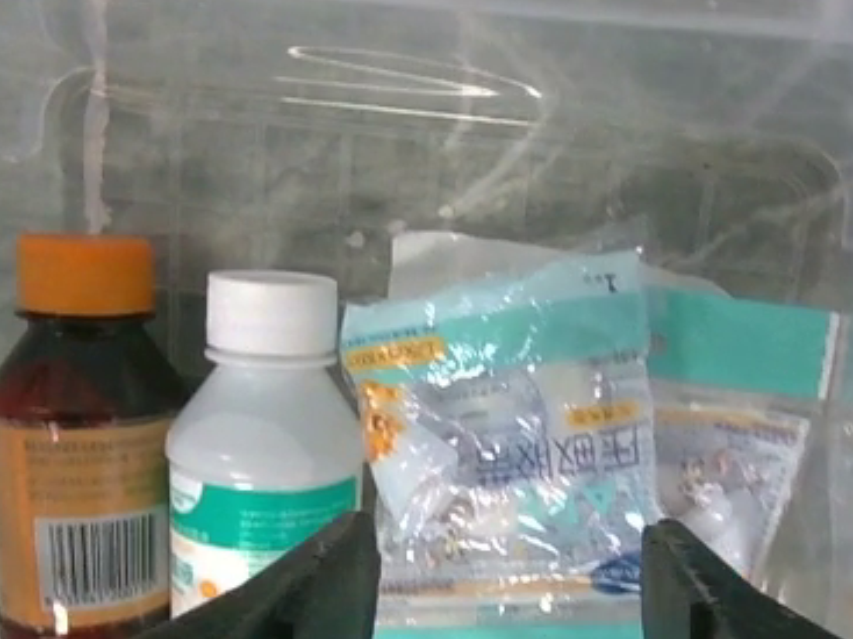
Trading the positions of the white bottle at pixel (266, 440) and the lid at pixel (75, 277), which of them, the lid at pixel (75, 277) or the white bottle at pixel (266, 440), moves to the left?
The white bottle
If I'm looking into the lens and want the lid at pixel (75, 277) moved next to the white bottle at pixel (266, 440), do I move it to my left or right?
Left
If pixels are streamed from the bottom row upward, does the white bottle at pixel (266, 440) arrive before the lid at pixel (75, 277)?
Yes
